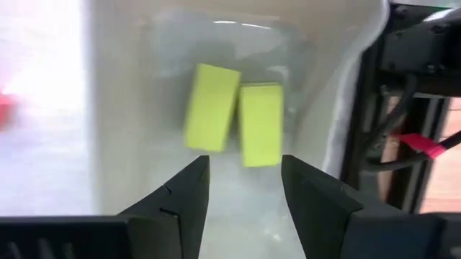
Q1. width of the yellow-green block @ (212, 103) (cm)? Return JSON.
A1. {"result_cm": 3.2}

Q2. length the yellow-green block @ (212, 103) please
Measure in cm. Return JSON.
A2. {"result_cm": 6.0}

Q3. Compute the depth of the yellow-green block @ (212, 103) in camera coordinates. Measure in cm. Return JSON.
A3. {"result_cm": 16.7}

